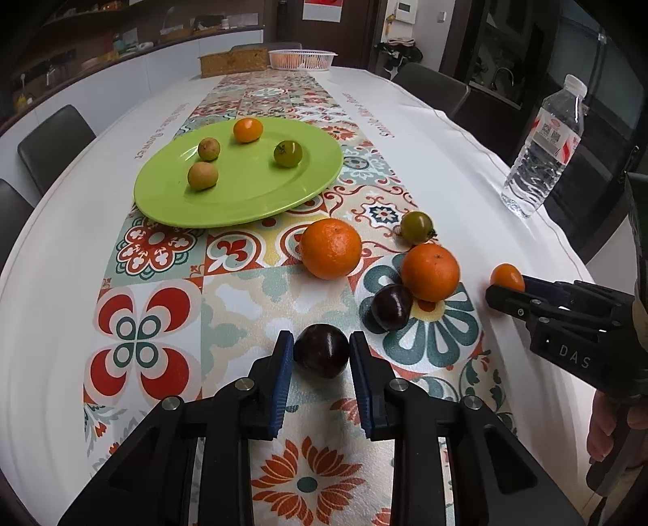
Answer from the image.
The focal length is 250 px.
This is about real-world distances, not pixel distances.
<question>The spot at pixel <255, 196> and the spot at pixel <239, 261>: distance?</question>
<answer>Approximately 2.7 inches</answer>
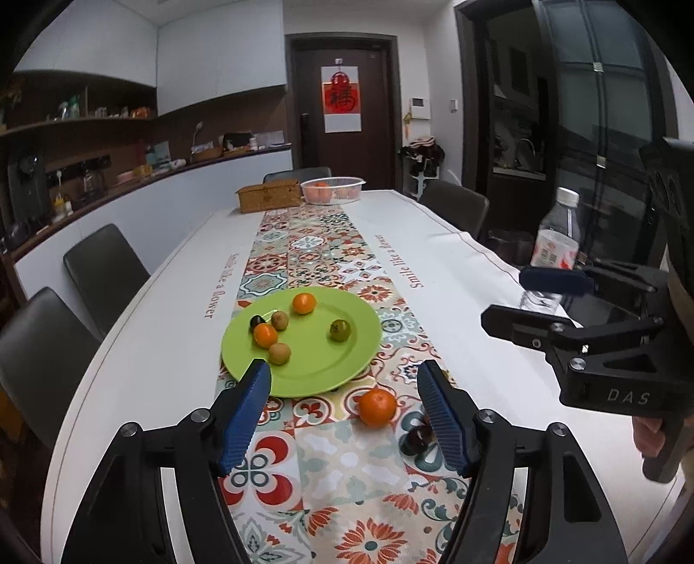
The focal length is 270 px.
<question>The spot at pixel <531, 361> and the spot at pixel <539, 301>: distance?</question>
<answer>Approximately 3.5 inches</answer>
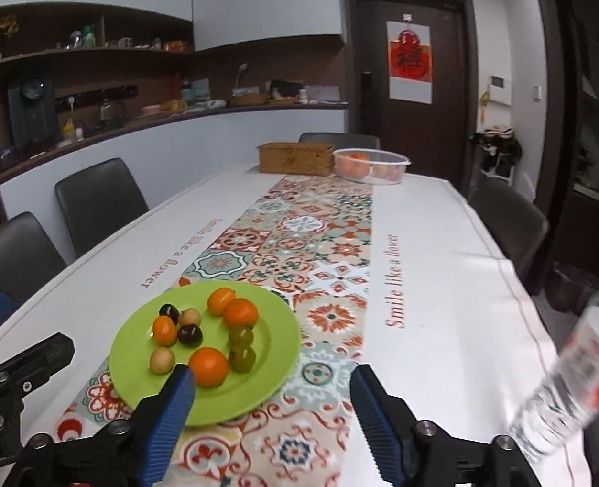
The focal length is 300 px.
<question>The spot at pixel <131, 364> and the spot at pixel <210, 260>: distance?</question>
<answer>Approximately 9.8 inches</answer>
